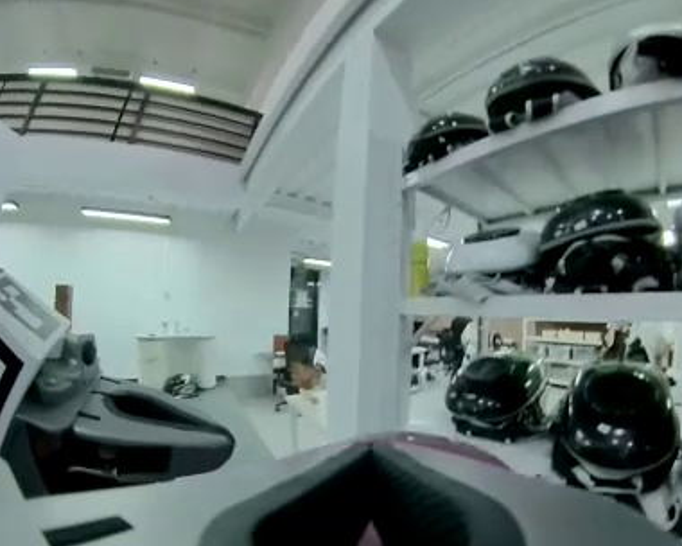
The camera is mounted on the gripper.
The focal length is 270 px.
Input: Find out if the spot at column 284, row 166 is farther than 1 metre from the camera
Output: Yes
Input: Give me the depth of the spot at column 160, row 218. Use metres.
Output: Approx. 3.32 metres
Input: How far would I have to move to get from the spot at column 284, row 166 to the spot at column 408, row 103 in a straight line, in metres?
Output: Approx. 1.52 metres
